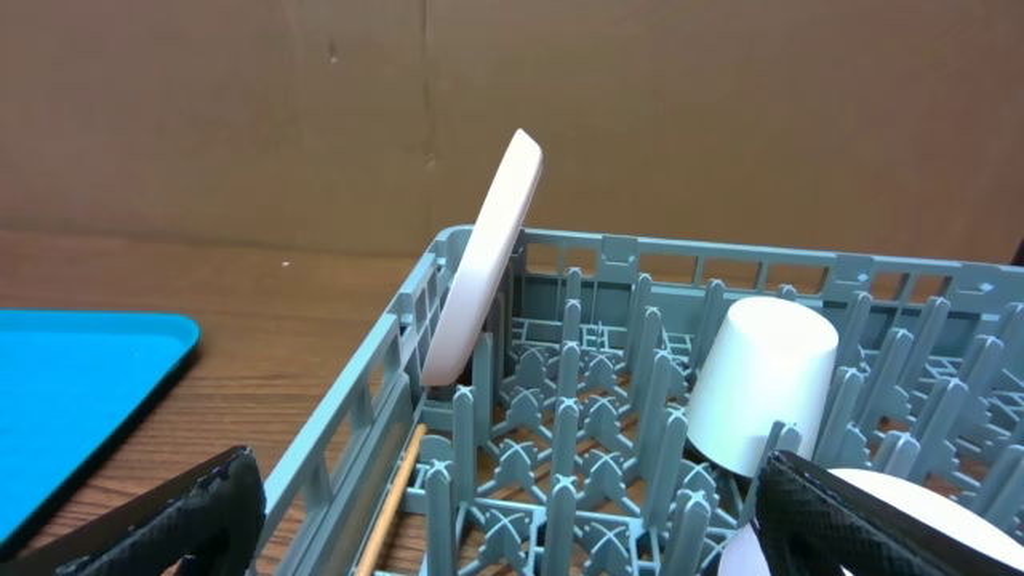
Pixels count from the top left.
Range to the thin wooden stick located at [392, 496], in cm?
~28.5 cm

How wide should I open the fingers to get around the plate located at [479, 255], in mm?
~24 mm

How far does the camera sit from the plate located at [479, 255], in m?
~0.270 m

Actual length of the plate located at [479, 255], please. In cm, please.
~15.4 cm

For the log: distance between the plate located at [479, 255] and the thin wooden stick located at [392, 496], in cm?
~14.1 cm

